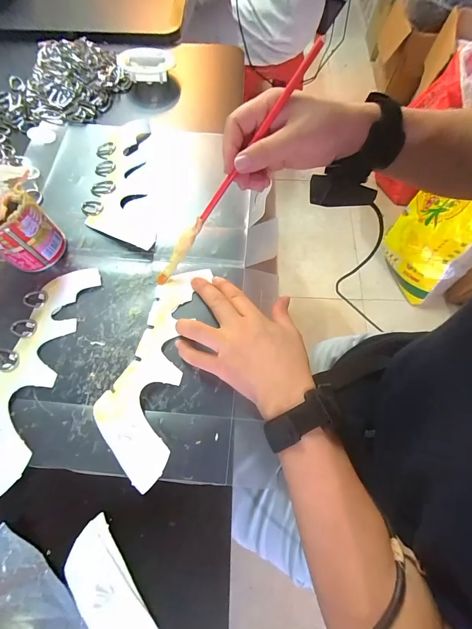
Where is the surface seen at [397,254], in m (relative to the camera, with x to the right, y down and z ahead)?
(0.585, -0.219, 1.068)

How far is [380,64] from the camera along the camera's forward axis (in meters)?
1.689

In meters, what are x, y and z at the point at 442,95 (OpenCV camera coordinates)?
(0.744, -0.789, 1.061)

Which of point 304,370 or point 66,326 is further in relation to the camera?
point 66,326

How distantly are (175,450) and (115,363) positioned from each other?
0.346ft

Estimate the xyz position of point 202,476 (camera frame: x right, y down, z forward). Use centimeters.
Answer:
(-2.9, 14.1, 25.7)

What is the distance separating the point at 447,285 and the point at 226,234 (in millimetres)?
1049

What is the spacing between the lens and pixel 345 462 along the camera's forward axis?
0.757ft

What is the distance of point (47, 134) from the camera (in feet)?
1.345

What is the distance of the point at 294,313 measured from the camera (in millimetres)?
1147

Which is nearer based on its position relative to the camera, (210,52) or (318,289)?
(210,52)

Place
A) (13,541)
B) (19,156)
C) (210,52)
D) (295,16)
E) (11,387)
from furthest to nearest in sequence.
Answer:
(295,16), (210,52), (19,156), (11,387), (13,541)

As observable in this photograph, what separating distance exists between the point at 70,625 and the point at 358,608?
21.0cm

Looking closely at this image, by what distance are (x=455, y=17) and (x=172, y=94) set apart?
5.509 feet

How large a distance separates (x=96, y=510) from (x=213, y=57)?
664mm

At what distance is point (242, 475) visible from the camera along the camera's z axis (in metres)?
0.377

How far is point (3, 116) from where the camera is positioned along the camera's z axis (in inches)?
16.96

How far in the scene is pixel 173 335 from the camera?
0.306 metres

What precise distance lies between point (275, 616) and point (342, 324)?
0.872m

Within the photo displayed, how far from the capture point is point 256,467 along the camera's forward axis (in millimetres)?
384

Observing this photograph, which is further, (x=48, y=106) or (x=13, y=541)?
(x=48, y=106)

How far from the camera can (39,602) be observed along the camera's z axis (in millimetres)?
229

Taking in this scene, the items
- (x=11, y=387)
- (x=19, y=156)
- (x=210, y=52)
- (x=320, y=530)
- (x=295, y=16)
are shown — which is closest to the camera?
(x=320, y=530)
